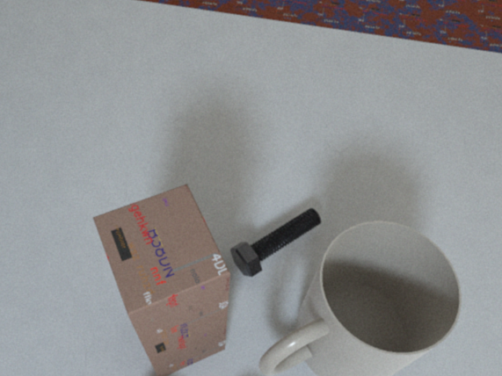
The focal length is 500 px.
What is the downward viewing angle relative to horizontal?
58 degrees
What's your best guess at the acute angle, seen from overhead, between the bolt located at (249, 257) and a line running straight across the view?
36 degrees
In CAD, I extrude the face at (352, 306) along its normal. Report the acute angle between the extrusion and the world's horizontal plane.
90 degrees
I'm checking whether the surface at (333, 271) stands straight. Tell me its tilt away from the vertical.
0 degrees
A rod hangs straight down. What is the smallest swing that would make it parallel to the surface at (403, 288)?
0 degrees
